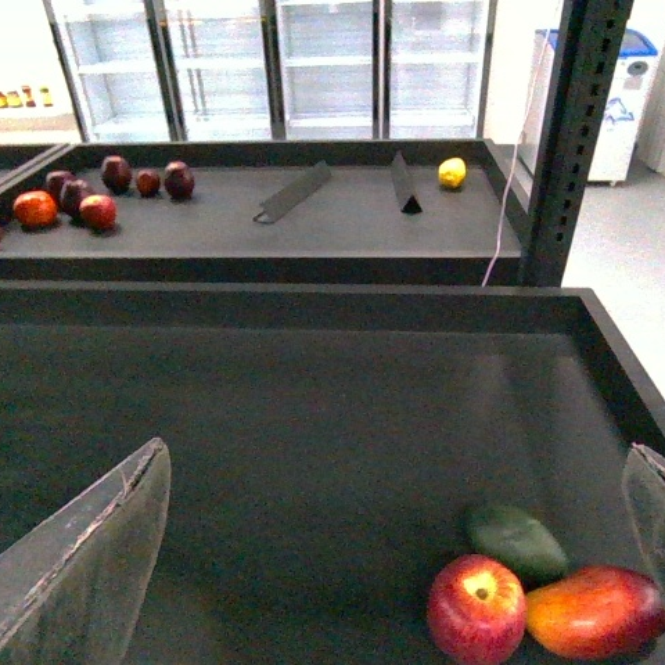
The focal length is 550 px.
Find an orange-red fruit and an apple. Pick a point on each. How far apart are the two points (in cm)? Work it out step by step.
Orange-red fruit: at (596, 610), depth ≈ 43.5 cm
Apple: at (475, 610), depth ≈ 42.4 cm
Gap in the image plane ≈ 9.9 cm
Depth gap = 43.5 − 42.4 = 1.1 cm
Distance = √(gap in the image plane² + depth gap²) = √(9.9² + 1.1²) = 10.0 cm
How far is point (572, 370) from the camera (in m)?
0.78
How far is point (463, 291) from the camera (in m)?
0.83
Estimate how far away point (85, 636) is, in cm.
7.4
